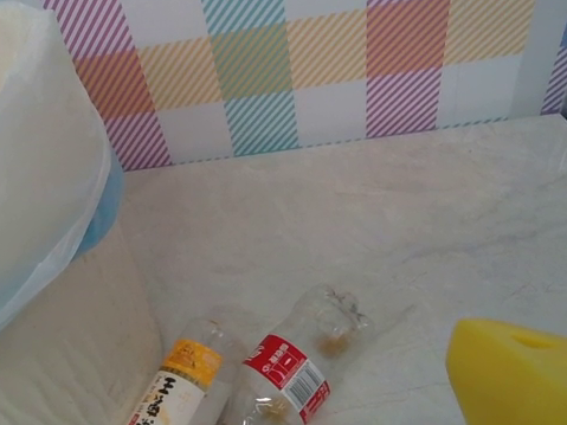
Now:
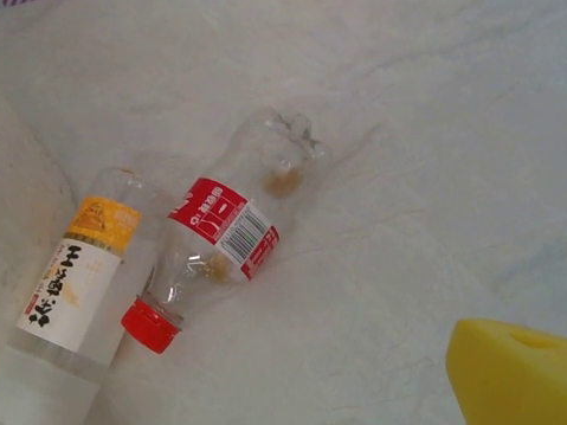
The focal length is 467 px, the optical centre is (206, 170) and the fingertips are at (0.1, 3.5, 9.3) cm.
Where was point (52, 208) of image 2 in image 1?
[151, 345]
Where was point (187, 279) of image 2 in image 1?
[256, 417]
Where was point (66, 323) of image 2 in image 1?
out of view
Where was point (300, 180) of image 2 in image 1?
[348, 345]
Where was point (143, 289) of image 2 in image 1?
[217, 421]
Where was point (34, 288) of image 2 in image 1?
[134, 408]
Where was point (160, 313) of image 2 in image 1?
out of view
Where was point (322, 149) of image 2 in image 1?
[366, 322]
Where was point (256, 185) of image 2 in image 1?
[312, 345]
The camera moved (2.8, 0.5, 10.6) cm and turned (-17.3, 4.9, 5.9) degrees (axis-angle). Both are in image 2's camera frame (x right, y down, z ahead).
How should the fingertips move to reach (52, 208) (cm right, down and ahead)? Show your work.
In image 1: (151, 345)
Lens distortion: small
Corrected for the turn = (151, 345) rotated by (17.3, -4.9, -5.9) degrees = (125, 204)
Shift in x = 125 − 52 = 73 px
Pixels from centre = 125 − 206 = -81 px
Depth = (focal length × move right − pixels from centre × move ahead) / shift = (467 × 2.8 − (-81) × 10.6) / 73 = (1307.6 − (-858.6)) / 73 = 2166.2 / 73 = 29.7 cm
Right of the camera = (x − centre x) × depth / focal length = (52 − 206) × 29.7 / 467 = -9.8 cm
Down from the camera = (y − centre y) × depth / focal length = (208 − 170) × 29.7 / 467 = 2.4 cm
Offset = (right, down, depth) − fingertips = (-9.8, 2.4, 29.7) − (0.1, 3.5, 9.3) = (-9.9, -1.1, 20.4) cm
Is that point where the fingertips would close? no
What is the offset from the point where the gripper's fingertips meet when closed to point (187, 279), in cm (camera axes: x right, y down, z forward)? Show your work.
In image 1: (256, 417)
Lens distortion: small
Corrected for the turn = (256, 417) rotated by (17.3, -4.9, -5.9) degrees = (228, 253)
Shift in x = 228 − 187 = 41 px
Pixels from centre = 228 − 206 = 22 px
Depth = (focal length × move right − pixels from centre × move ahead) / shift = (467 × 2.8 − 22 × 10.6) / 41 = (1307.6 − 233.2) / 41 = 1074.4 / 41 = 26.2 cm
Right of the camera = (x − centre x) × depth / focal length = (187 − 206) × 26.2 / 467 = -1.1 cm
Down from the camera = (y − centre y) × depth / focal length = (279 − 170) × 26.2 / 467 = 6.1 cm
Offset = (right, down, depth) − fingertips = (-1.1, 6.1, 26.2) − (0.1, 3.5, 9.3) = (-1.2, 2.6, 16.9) cm
Is that point where the fingertips would close? no
